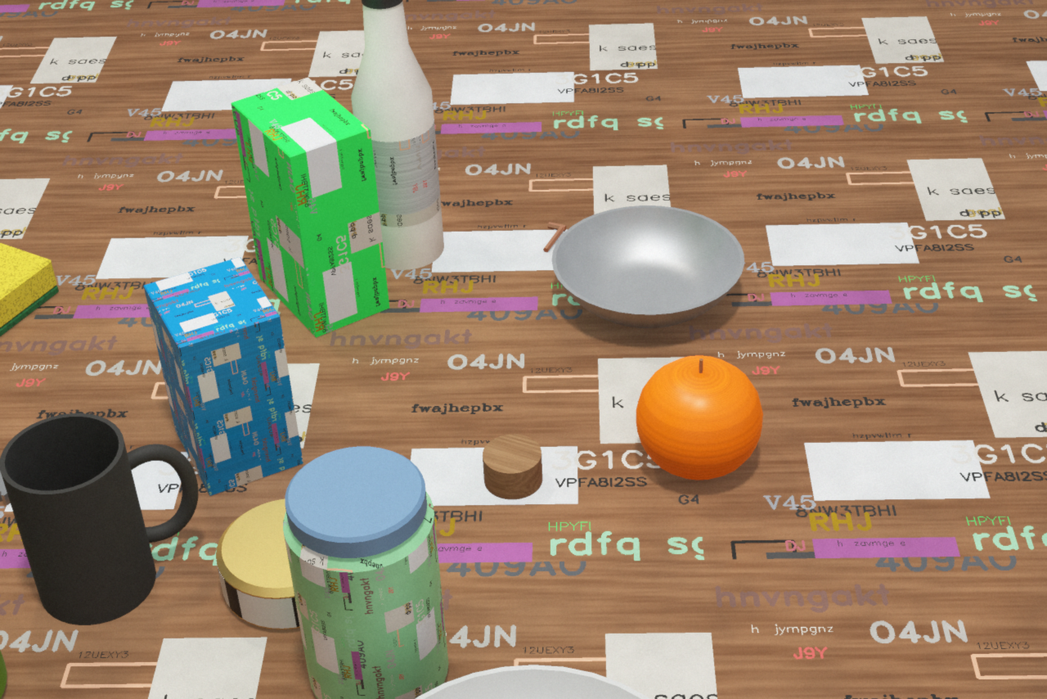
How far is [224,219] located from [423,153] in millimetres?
212

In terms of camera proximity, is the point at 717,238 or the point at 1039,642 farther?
the point at 717,238

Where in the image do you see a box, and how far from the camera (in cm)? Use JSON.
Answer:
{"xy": [225, 374], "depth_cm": 102.6}

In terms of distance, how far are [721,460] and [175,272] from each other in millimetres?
488

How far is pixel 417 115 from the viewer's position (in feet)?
3.930

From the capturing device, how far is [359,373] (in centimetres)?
117.2

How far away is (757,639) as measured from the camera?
37.74 inches

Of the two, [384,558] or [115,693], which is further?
[115,693]

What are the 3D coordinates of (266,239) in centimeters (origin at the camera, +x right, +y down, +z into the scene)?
(-19.2, -8.2, 122.1)

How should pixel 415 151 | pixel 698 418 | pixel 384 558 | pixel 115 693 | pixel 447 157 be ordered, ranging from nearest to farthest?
pixel 384 558
pixel 115 693
pixel 698 418
pixel 415 151
pixel 447 157

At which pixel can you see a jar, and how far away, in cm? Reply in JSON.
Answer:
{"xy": [366, 575], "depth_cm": 84.3}

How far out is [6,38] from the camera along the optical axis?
1.617 metres

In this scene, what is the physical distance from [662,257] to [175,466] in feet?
1.452

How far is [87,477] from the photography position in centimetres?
100.6

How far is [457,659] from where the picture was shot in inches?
37.60

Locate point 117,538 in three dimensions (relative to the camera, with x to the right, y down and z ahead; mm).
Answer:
(-239, 111, 961)

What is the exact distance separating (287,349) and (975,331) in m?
0.501

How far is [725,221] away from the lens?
131.0 centimetres

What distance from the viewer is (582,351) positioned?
1183mm
